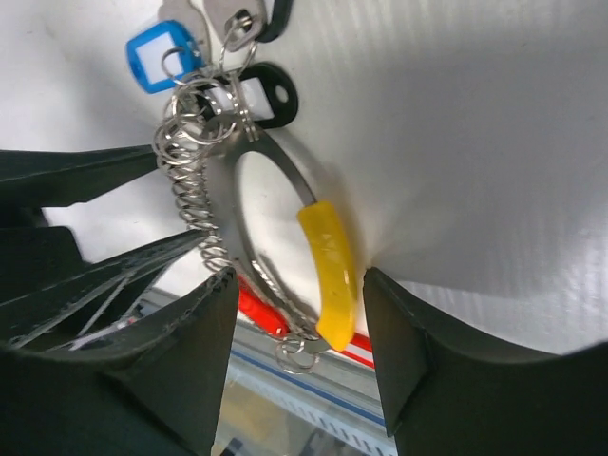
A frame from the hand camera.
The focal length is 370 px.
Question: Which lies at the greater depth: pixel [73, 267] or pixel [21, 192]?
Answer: Pixel [73, 267] is the farther one.

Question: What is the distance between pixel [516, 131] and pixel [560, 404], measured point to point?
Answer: approx 6.5 centimeters

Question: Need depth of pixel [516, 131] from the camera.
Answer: Estimated at 8.6 centimeters.

